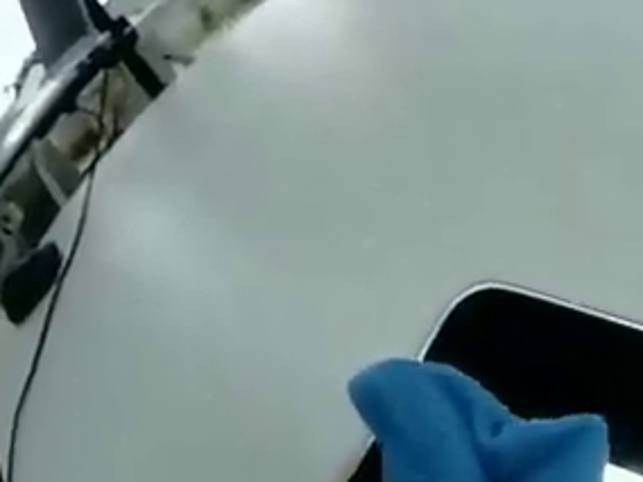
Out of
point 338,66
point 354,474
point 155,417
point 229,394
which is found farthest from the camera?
point 338,66

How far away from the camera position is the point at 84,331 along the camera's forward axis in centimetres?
32.8

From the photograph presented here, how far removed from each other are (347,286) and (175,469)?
12.0 cm

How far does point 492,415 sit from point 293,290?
13.2 cm

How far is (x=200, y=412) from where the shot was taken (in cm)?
21.2

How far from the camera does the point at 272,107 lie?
14.62 inches

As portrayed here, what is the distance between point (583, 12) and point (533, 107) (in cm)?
10.9

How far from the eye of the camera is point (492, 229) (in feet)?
0.606

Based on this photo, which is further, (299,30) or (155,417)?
(299,30)

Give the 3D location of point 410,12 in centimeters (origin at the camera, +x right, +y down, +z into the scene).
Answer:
(6.5, -19.6, 36.9)

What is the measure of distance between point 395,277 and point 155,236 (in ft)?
0.710

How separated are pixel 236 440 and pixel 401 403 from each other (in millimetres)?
104

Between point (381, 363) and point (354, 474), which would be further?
point (354, 474)

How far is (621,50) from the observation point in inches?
8.39

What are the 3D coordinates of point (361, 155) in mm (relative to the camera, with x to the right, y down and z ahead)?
(21, -48, 265)

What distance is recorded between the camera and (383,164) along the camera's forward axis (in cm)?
24.9

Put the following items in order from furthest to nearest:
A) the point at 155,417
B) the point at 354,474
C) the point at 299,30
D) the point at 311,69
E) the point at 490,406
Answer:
1. the point at 299,30
2. the point at 311,69
3. the point at 155,417
4. the point at 354,474
5. the point at 490,406

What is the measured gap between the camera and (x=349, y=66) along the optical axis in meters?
0.351

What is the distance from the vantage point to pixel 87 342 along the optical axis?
1.038ft

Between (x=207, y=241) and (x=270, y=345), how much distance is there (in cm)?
10.8

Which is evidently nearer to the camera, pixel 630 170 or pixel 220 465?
pixel 630 170

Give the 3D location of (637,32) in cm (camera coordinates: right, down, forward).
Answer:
(17.5, -12.9, 21.6)

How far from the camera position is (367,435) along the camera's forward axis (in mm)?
159
